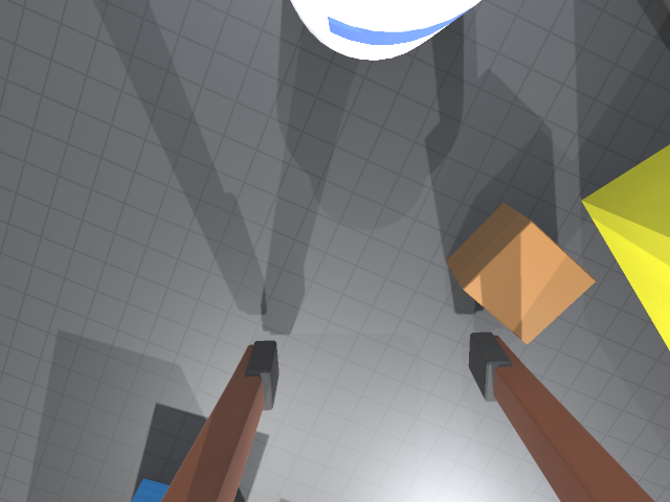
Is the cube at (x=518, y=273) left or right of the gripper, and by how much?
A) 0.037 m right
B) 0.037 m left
A)
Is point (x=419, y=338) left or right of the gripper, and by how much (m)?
0.016 m right
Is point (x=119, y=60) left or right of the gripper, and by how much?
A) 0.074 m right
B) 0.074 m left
B)
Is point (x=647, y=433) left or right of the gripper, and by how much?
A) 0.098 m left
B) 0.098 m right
B)
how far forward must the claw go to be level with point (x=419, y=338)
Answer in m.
0.010 m
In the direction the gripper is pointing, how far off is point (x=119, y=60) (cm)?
1.4 cm
